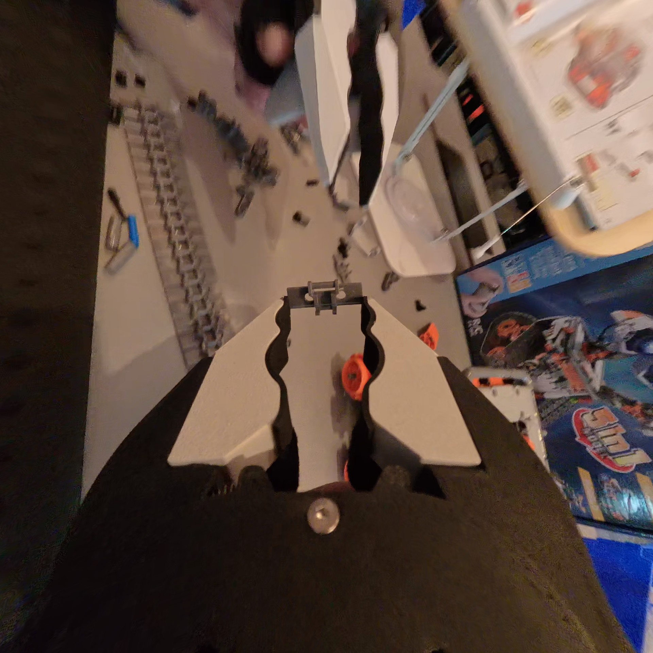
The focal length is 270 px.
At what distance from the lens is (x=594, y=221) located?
9.94 inches

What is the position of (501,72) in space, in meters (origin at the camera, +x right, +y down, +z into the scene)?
(0.157, -0.228, 0.246)

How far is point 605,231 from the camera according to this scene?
25.8 centimetres

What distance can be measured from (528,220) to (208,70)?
2039 mm

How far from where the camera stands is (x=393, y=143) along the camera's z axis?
475mm

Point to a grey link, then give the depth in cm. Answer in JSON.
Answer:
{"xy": [323, 296], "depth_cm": 13.9}

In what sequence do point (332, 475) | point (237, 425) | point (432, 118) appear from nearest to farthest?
point (237, 425) < point (332, 475) < point (432, 118)

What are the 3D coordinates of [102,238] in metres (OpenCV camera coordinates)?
(-0.150, -0.059, 0.183)

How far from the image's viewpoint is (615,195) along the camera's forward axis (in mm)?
249

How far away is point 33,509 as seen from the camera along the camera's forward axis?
4.87 inches

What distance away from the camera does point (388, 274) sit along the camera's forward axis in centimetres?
34.7

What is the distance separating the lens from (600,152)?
0.816ft

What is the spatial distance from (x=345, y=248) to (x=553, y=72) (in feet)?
0.790

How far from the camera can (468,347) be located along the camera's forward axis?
1.341 feet

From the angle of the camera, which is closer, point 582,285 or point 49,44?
point 49,44

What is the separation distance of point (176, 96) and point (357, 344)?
289 mm

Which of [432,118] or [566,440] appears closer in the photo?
[566,440]

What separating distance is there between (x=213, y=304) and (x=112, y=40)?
23.3 cm
